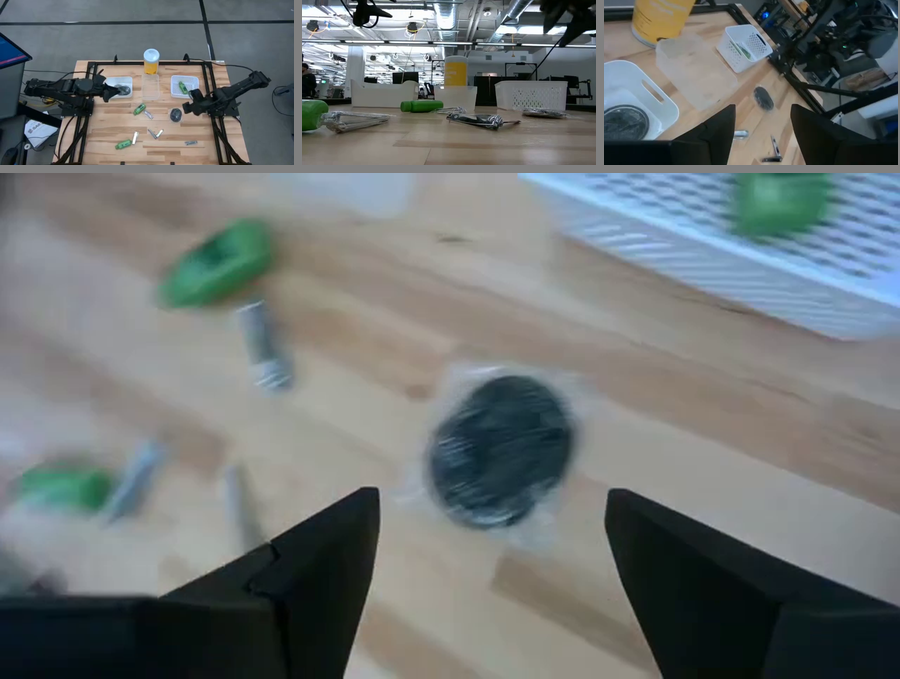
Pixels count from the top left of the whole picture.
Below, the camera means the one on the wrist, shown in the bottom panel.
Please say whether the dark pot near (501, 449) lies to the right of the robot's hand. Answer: yes
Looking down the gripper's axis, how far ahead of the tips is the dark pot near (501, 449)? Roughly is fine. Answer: roughly 6 inches
